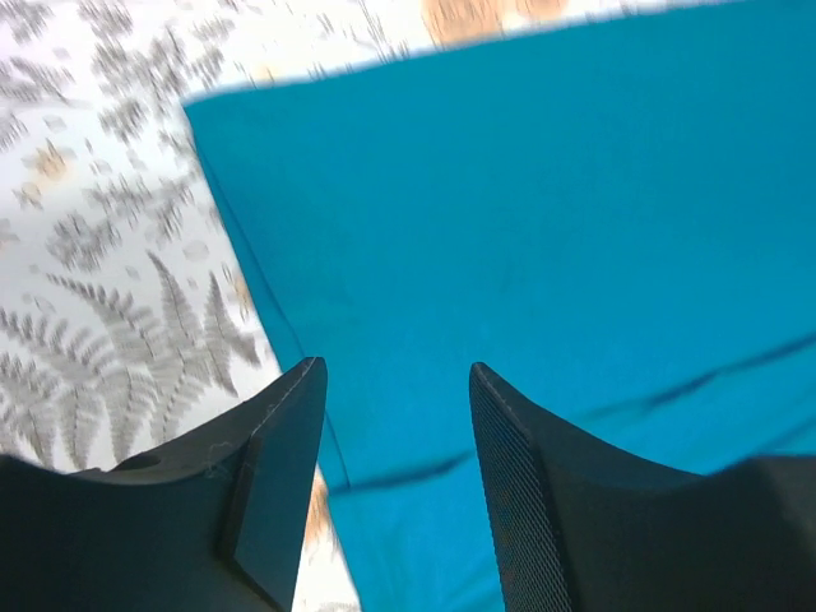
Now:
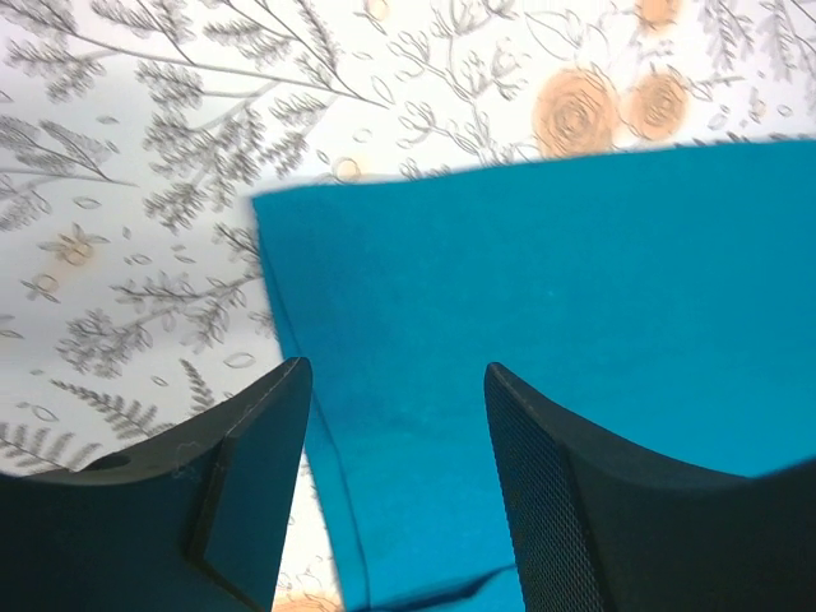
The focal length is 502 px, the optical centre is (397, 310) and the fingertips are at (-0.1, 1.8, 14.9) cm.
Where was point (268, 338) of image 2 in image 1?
[219, 234]
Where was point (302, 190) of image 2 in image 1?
[225, 97]
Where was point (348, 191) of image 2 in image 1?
[267, 95]
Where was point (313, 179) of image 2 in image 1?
[233, 86]
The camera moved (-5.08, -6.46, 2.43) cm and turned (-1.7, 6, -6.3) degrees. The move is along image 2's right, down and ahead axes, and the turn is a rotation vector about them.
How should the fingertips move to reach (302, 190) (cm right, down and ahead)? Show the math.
In image 1: (225, 97)
Lens distortion: small
Corrected for the turn = (225, 97) rotated by (1.7, -6, 6.3) degrees = (188, 48)
Parallax in y = 48 - 190 = -142 px
Pixels from centre = 48 - 310 = -262 px
Depth = (focal length × move down - pixels from centre × move ahead) / parallax = (502 × (-6.46) - (-262) × 2.43) / (-142) = (-3242.92 - (-636.66)) / (-142) = -2606.26 / (-142) = 18.4 cm
Right of the camera = (x - centre x) × depth / focal length = (302 - 397) × 18.4 / 502 = -3.5 cm
Down from the camera = (y - centre y) × depth / focal length = (190 - 310) × 18.4 / 502 = -4.4 cm
Offset = (right, down, depth) - fingertips = (-3.5, -4.4, 18.4) - (-0.1, 1.8, 14.9) = (-3.4, -6.2, 3.5) cm
Is that point where the fingertips would close? no
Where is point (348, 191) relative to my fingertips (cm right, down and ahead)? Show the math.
In image 1: (267, 95)
Lens distortion: small
Corrected for the turn = (267, 95) rotated by (1.7, -6, 6.3) degrees = (234, 53)
Parallax in y = 53 - 191 = -138 px
Pixels from centre = 53 - 310 = -257 px
Depth = (focal length × move down - pixels from centre × move ahead) / parallax = (502 × (-6.46) - (-257) × 2.43) / (-138) = (-3242.92 - (-624.51)) / (-138) = -2618.41 / (-138) = 19.0 cm
Right of the camera = (x - centre x) × depth / focal length = (348 - 397) × 19.0 / 502 = -1.9 cm
Down from the camera = (y - centre y) × depth / focal length = (191 - 310) × 19.0 / 502 = -4.5 cm
Offset = (right, down, depth) - fingertips = (-1.9, -4.5, 19.0) - (-0.1, 1.8, 14.9) = (-1.8, -6.3, 4.1) cm
Is that point where the fingertips would close? no
